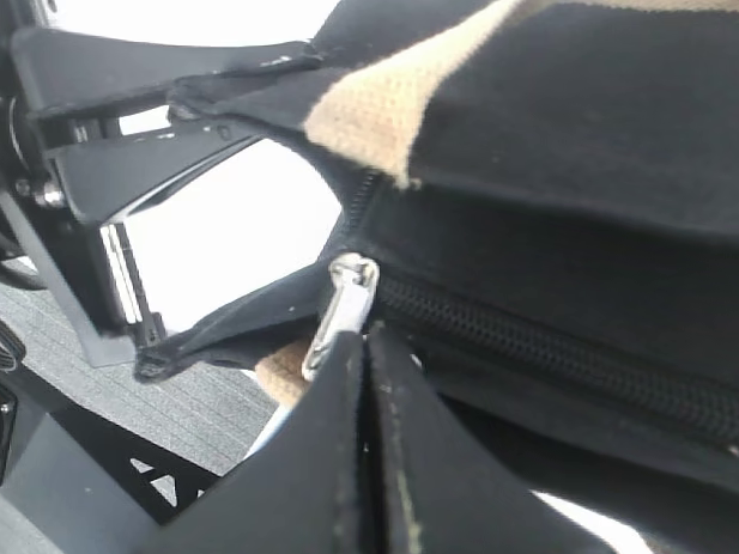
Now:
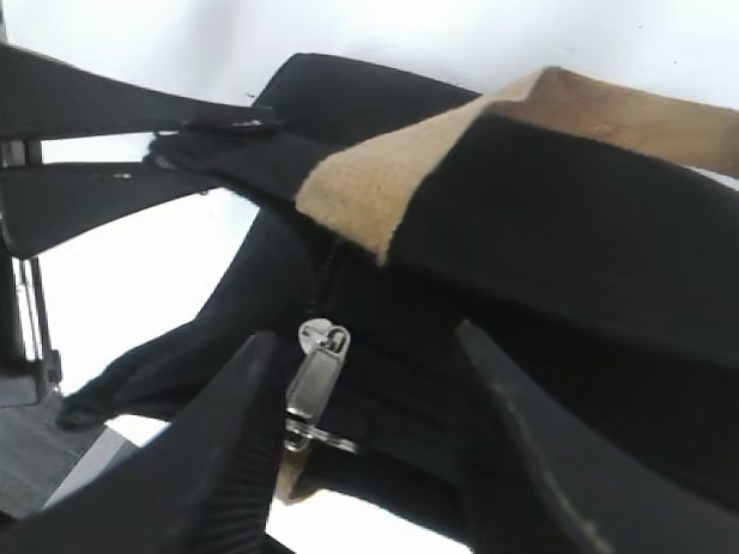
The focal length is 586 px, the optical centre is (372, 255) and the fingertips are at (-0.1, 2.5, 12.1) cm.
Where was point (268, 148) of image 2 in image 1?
[293, 82]
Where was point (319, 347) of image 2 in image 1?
[349, 283]
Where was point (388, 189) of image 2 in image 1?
[402, 101]
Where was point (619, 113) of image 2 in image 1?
out of view
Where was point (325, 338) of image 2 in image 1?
[355, 273]
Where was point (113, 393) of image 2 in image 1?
[178, 345]
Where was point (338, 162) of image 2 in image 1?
[351, 81]
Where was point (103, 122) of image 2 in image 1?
[139, 86]
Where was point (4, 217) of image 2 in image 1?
[68, 190]
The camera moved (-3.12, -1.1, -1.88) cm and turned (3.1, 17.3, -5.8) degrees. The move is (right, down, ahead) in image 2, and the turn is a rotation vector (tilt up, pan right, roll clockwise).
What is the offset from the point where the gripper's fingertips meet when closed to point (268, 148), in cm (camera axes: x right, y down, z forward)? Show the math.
Match in image 1: (293, 82)
Lens distortion: small
With the camera's turn undone = (293, 82) rotated by (-3.1, -17.3, 5.8) degrees = (121, 86)
Disparity in x = 121 - 268 = -147 px
Pixels from centre = 121 - 372 = -251 px
Depth = (focal length × move right - pixels from centre × move ahead) / disparity = (586 × (-3.12) - (-251) × (-1.88)) / (-147) = (-1828.32 - 471.88) / (-147) = -2300.2 / (-147) = 15.6 cm
Right of the camera = (x - centre x) × depth / focal length = (268 - 372) × 15.6 / 586 = -2.8 cm
Down from the camera = (y - centre y) × depth / focal length = (148 - 255) × 15.6 / 586 = -2.8 cm
Offset = (right, down, depth) - fingertips = (-2.8, -2.8, 15.6) - (-0.1, 2.5, 12.1) = (-2.7, -5.3, 3.5) cm
Between the fingers? no
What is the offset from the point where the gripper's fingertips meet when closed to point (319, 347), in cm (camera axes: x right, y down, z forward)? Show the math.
Match in image 1: (349, 283)
Lens distortion: small
With the camera's turn undone = (349, 283) rotated by (-3.1, -17.3, 5.8) degrees = (159, 306)
Disparity in x = 159 - 319 = -160 px
Pixels from centre = 159 - 372 = -213 px
Depth = (focal length × move right - pixels from centre × move ahead) / disparity = (586 × (-3.12) - (-213) × (-1.88)) / (-160) = (-1828.32 - 400.44) / (-160) = -2228.76 / (-160) = 13.9 cm
Right of the camera = (x - centre x) × depth / focal length = (319 - 372) × 13.9 / 586 = -1.3 cm
Down from the camera = (y - centre y) × depth / focal length = (347 - 255) × 13.9 / 586 = 2.2 cm
Offset = (right, down, depth) - fingertips = (-1.3, 2.2, 13.9) - (-0.1, 2.5, 12.1) = (-1.2, -0.3, 1.8) cm
Between the fingers? no
